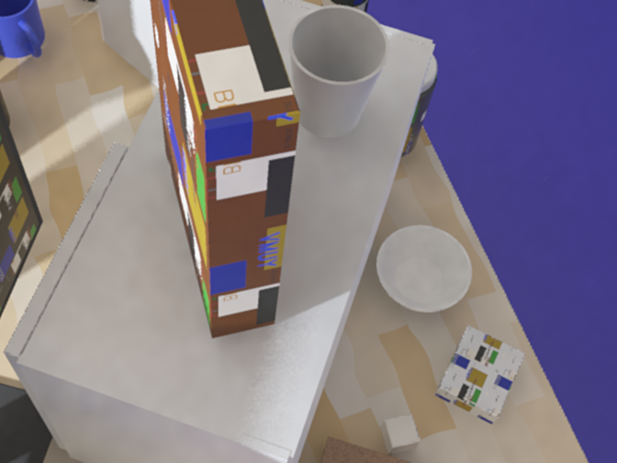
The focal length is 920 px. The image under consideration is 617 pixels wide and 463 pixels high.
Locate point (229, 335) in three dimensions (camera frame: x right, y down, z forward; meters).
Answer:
(-0.065, 0.085, 0.754)

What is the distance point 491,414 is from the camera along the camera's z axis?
101.8 centimetres

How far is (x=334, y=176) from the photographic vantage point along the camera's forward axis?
83.4 cm

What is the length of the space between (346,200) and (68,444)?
1.256 feet

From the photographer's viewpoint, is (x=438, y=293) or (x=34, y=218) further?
(x=438, y=293)

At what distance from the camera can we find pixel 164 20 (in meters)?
0.580

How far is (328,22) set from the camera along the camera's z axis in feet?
2.669

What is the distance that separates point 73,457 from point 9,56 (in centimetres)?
55.3

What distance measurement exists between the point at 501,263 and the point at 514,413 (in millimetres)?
1024

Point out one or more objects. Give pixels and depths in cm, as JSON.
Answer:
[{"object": "bowl", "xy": [423, 268], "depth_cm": 112.1}, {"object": "cube", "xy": [399, 434], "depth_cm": 99.4}, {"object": "box", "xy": [228, 150], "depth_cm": 51.2}]

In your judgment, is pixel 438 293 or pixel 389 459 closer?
pixel 389 459

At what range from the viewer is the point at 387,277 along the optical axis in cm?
110.2

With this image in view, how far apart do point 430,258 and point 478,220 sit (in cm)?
99.6

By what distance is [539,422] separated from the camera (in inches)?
41.17

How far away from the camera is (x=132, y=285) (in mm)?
768

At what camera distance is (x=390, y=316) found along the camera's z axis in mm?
1092

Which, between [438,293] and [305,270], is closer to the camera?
[305,270]

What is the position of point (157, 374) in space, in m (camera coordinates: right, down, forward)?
(-0.120, 0.114, 0.734)
